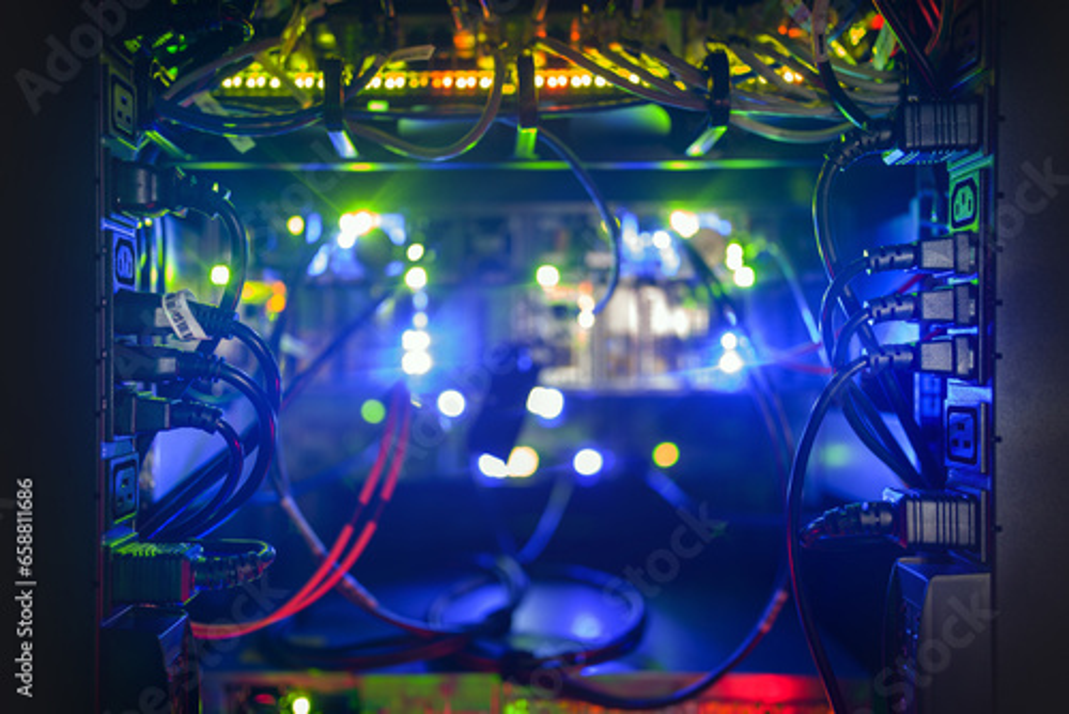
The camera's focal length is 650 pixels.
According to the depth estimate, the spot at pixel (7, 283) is 30.2 cm from the camera.
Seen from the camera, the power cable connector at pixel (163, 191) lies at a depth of 33.6 cm.
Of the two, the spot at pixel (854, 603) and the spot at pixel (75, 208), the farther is the spot at pixel (854, 603).
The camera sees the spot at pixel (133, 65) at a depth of 34.2 cm.
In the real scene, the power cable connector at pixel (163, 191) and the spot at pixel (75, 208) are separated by 4.0 cm, point to point.
